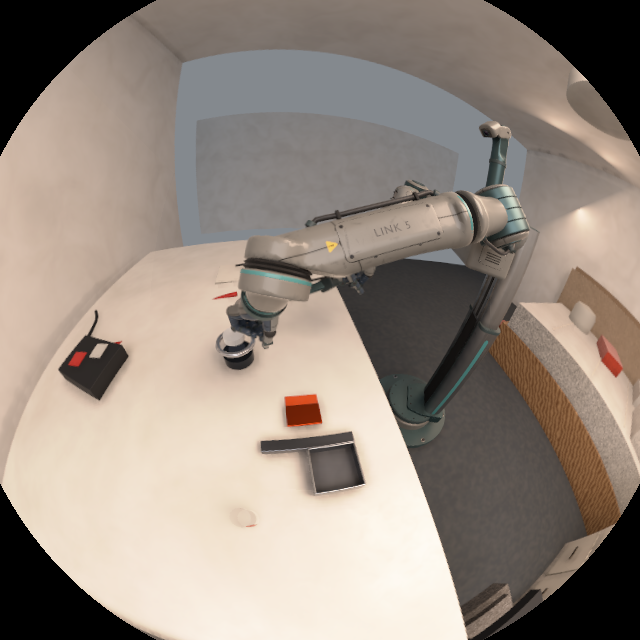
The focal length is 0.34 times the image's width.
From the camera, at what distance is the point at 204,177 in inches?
136.72

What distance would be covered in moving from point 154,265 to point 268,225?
12.782ft

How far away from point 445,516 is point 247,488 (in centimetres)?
112.6

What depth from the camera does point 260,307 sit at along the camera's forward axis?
0.245 meters

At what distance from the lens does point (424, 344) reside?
174.9 cm

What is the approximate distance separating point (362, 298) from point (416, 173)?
14.034 ft

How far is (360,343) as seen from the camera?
0.623 metres

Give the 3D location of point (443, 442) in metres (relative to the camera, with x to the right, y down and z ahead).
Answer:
(0.755, 0.749, 1.027)

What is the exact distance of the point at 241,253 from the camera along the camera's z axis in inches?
45.41

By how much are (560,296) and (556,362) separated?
173.5 centimetres

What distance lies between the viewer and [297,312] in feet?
2.377

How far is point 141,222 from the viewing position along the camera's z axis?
3.781 feet

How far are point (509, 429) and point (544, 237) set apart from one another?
3035 mm

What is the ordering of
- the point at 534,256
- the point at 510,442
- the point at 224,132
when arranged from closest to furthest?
the point at 510,442, the point at 534,256, the point at 224,132

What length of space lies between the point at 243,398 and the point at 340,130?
16.872 feet

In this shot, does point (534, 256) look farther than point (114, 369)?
Yes

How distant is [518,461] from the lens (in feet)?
2.628

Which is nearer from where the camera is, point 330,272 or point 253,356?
point 330,272

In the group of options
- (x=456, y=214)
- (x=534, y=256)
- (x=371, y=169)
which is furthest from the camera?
(x=371, y=169)

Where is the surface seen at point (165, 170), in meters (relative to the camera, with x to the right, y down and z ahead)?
(-1.441, -1.394, 1.309)

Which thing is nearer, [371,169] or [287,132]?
[287,132]

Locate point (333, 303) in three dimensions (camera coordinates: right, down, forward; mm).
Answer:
(49, -60, 785)

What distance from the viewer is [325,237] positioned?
19.8cm
